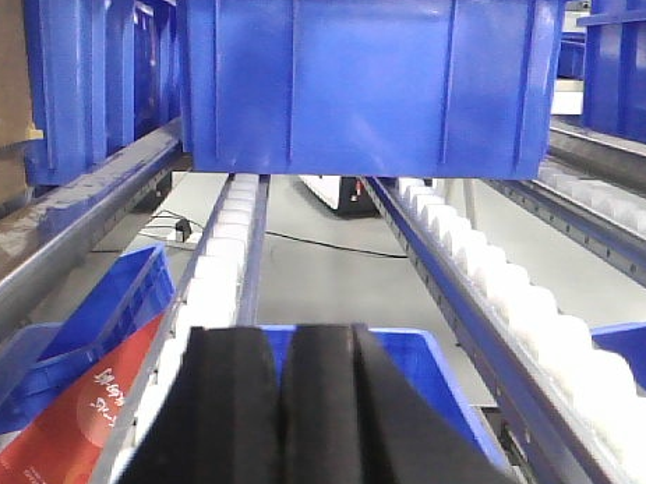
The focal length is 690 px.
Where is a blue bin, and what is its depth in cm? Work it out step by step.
Pixel: (370, 67)
Edge pixels: (180, 72), (552, 80)
Span in pixels = sqrt((552 - 180)^2 + (80 - 72)^2) = 372 px
True span: about 32.1 cm
Depth = focal length * true span / span in pixels = 690 * 32.1 / 372 = 59.5 cm
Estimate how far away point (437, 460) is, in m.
0.08
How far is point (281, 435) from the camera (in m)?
0.09
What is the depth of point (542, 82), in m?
0.59
